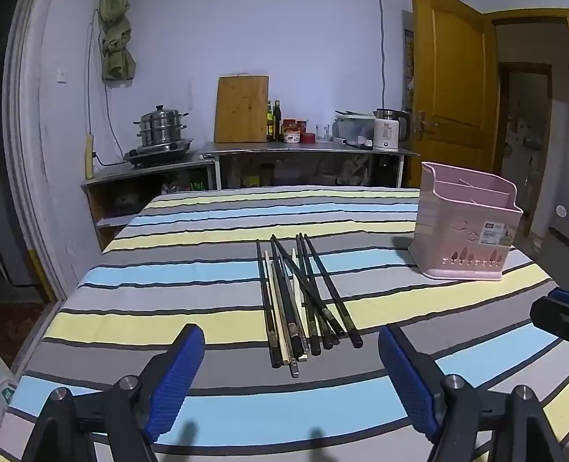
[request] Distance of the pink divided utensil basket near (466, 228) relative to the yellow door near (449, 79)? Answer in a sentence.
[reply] In the real scene, the yellow door near (449, 79) and the pink divided utensil basket near (466, 228) are separated by 1.64 m, point to point.
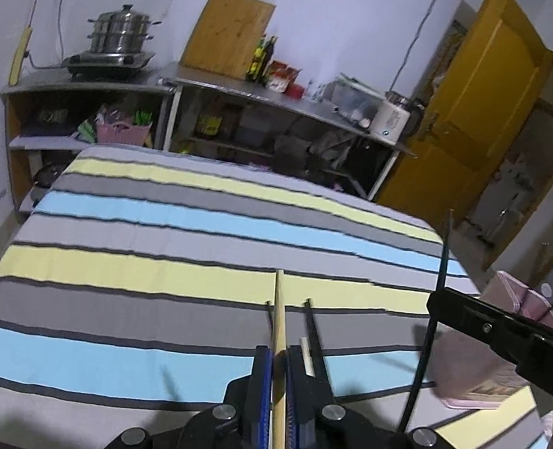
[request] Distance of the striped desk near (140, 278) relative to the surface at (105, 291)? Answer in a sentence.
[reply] In the real scene, the surface at (105, 291) and the striped desk near (140, 278) are separated by 0.04 m, point to point.
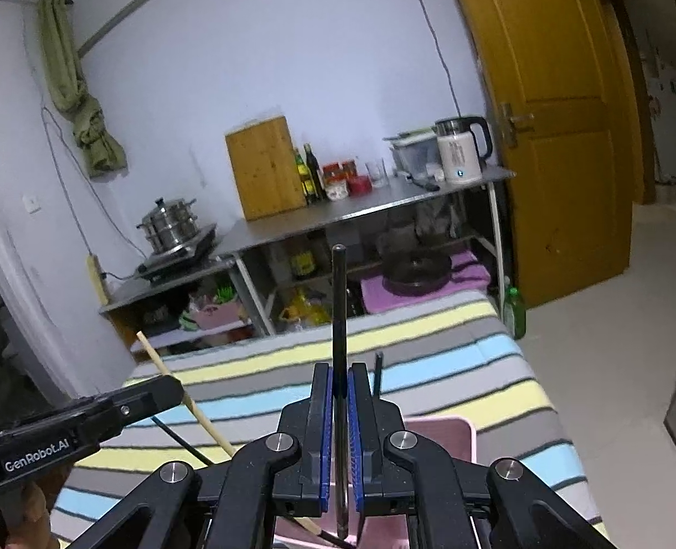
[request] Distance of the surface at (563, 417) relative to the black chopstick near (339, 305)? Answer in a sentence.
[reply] In the real scene, the black chopstick near (339, 305) and the surface at (563, 417) are separated by 1.23 m, point to point.
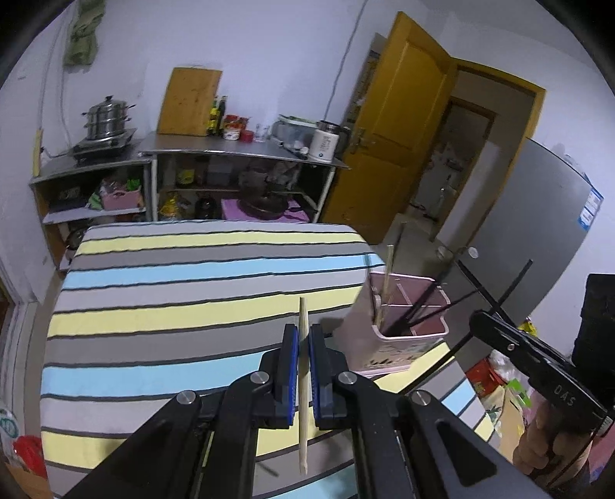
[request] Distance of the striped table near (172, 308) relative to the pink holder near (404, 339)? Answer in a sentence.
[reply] In the real scene, the pink holder near (404, 339) and the striped table near (172, 308) are separated by 0.36 m, point to point.
